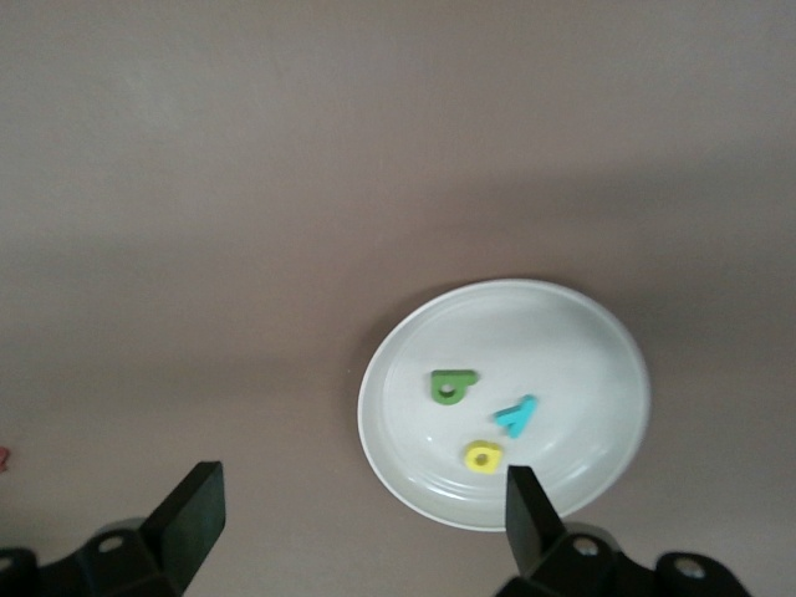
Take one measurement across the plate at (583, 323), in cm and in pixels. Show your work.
Actual span ≈ 19.9 cm
Opposite edges: (359, 437), (645, 370)
Span in pixels = √((645 − 359)² + (437 − 370)²) = 294 px
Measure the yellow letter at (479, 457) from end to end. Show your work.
Actual span ≈ 2.8 cm
Opposite edges: (464, 457), (501, 457)
Span in pixels = 501 − 464 = 37 px
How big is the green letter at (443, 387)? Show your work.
Actual span ≈ 2.6 cm
Opposite edges: (430, 387), (468, 387)
Span in pixels = 468 − 430 = 38 px
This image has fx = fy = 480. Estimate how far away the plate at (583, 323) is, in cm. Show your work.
Distance from the camera = focal length × actual span ÷ span in pixels = 480 × 19.9 ÷ 294 = 32.5 cm
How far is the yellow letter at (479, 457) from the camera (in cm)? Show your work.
Distance from the camera = focal length × actual span ÷ span in pixels = 480 × 2.8 ÷ 37 = 36.3 cm
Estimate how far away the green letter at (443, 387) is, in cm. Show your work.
Distance from the camera = focal length × actual span ÷ span in pixels = 480 × 2.6 ÷ 38 = 32.8 cm
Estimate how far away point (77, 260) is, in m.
0.332
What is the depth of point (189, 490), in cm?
12.9
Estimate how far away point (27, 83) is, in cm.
29.5
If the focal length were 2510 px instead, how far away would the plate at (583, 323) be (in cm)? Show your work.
Distance from the camera = focal length × actual span ÷ span in pixels = 2510 × 19.9 ÷ 294 = 169.9 cm
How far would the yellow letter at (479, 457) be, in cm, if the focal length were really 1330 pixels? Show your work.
Distance from the camera = focal length × actual span ÷ span in pixels = 1330 × 2.8 ÷ 37 = 100.6 cm
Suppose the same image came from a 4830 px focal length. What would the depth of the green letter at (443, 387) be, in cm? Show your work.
Distance from the camera = focal length × actual span ÷ span in pixels = 4830 × 2.6 ÷ 38 = 330.5 cm
